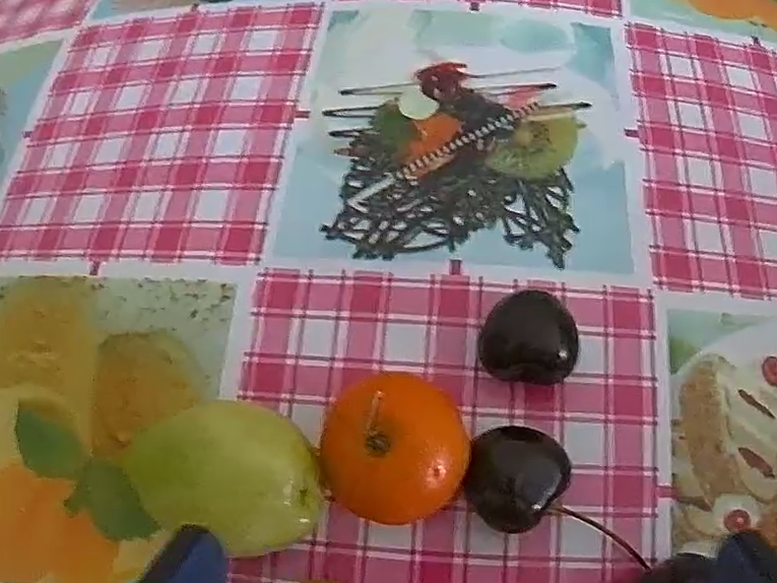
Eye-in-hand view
> If the camera pans right, does the green apple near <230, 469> leave the frame earlier or later than whatever is at the centre right now?
Earlier
> If the image were rotated 180 degrees in its own plane, which side of the tangerine near <393, 451> would the green apple be on, right or left?
Right
